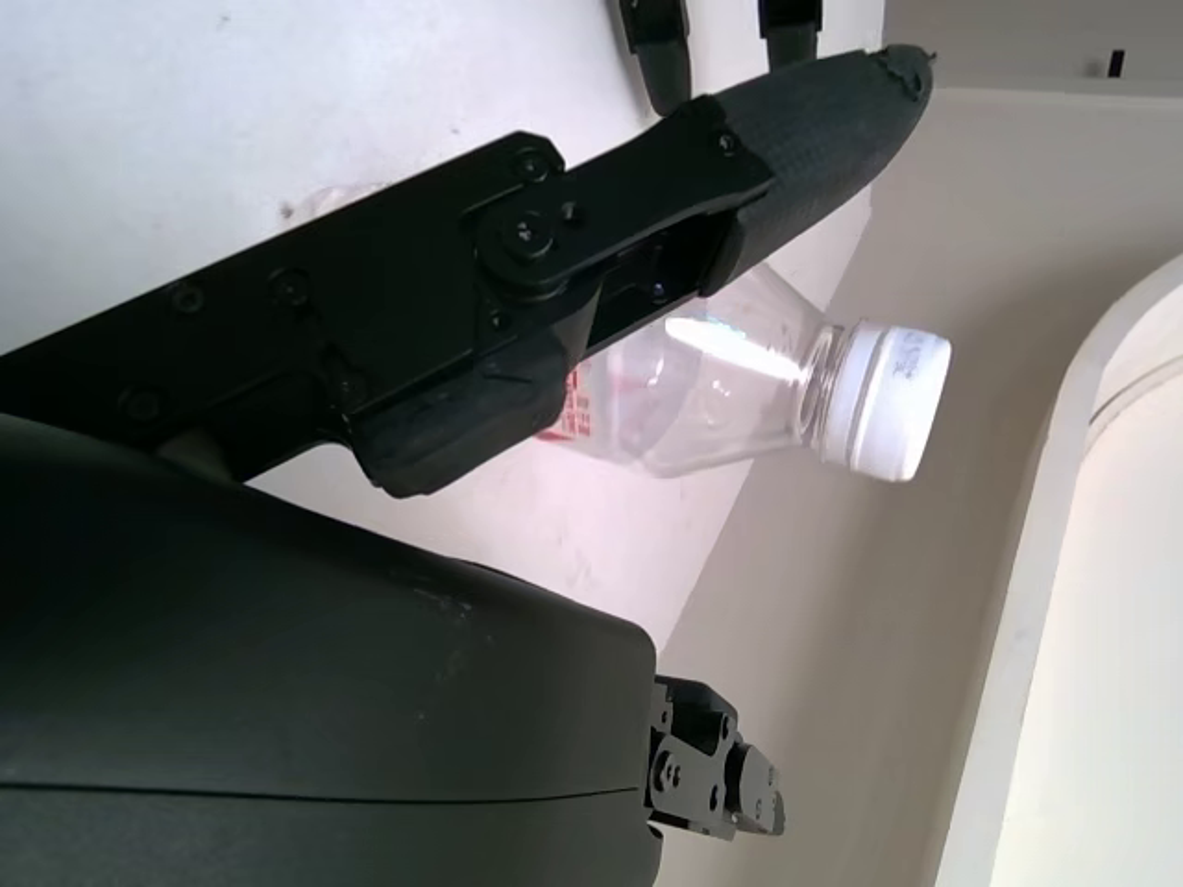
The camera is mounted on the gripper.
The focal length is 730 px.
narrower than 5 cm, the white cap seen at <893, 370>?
yes
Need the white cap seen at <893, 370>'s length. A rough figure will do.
3 cm
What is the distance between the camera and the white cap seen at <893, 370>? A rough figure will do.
14 cm
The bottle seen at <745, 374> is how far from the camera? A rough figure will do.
15 cm
